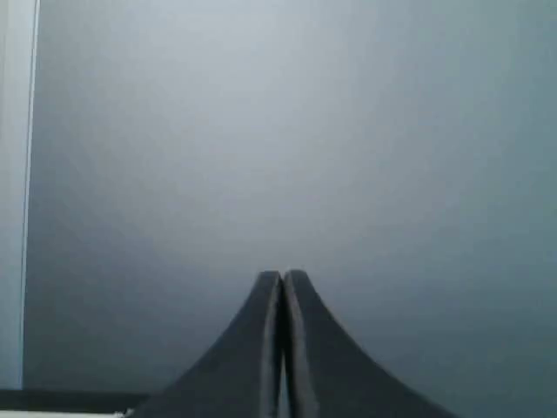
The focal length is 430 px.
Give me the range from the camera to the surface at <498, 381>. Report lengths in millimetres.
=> about 1140 mm
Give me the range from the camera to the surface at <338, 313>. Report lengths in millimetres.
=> about 1074 mm
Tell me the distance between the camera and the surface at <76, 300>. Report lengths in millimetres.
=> about 1052 mm
